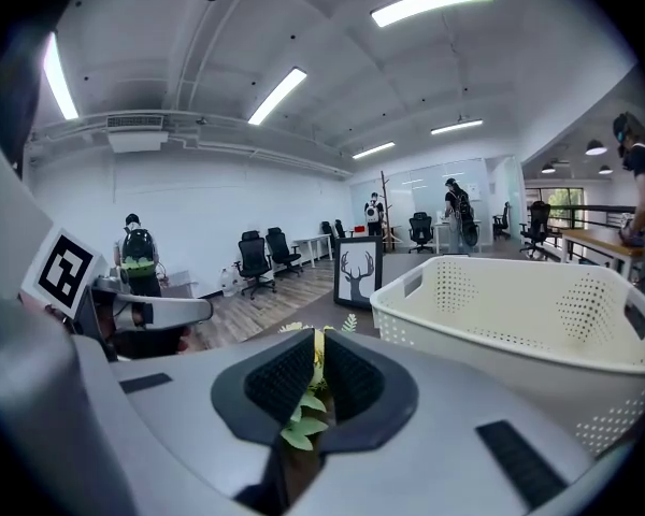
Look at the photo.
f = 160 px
Relative to the camera, the spot at 398,160 sits at a depth of 4.17 m.
In this image, the depth of the spot at 239,357 is roughly 0.07 m.
The camera is separated from the spot at 215,254 by 2.82 m.
Looking through the camera, the spot at 434,268 is about 0.31 m away.
The camera is separated from the spot at 349,197 by 5.76 m.
From the viewpoint of this photo, the spot at 211,204 is 2.72 m away.
Relative to the camera, the spot at 435,165 sits at a depth of 3.49 m.
Measured point to point, the spot at 215,254 and the spot at 398,160 are 5.39 m apart.
